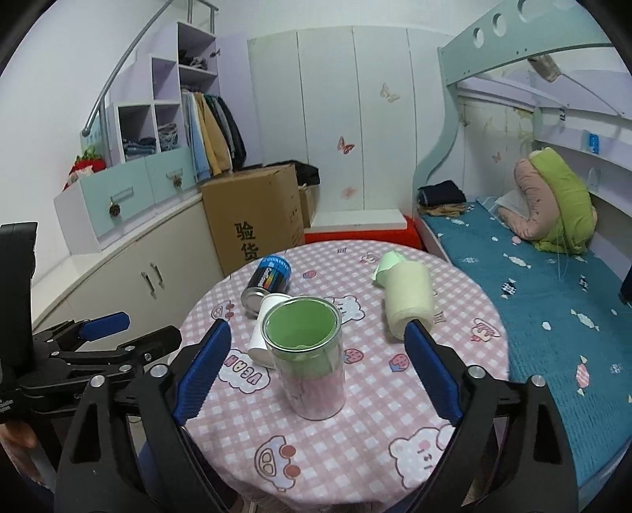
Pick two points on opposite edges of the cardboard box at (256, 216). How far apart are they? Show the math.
Actual span ~ 51.3 cm
Edge pixels: (210, 229), (300, 205)
Span in pixels = sqrt((300 - 210)**2 + (229 - 205)**2) = 93 px
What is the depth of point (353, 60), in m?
1.268
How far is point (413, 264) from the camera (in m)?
0.351
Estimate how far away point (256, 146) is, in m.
1.611
